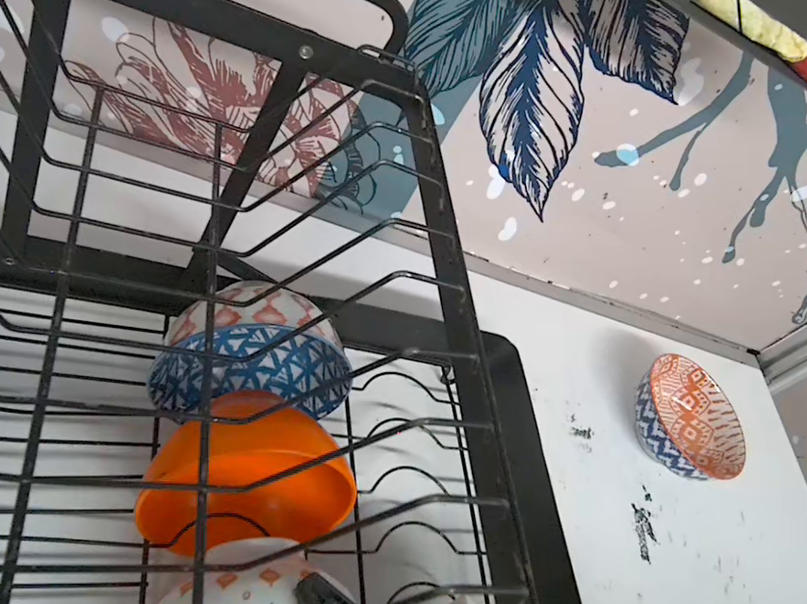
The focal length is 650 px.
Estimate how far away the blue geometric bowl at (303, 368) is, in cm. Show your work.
Physical size ≈ 10.8 cm
Edge pixels: (153, 365), (349, 373)
Size in the image = sqrt((349 - 153)^2 + (373 - 365)^2) = 196 px
Distance = focal length * physical size / size in the image = 650 * 10.8 / 196 = 35.8 cm
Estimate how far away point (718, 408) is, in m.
0.641
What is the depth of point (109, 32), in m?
0.484
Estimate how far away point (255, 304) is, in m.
0.350
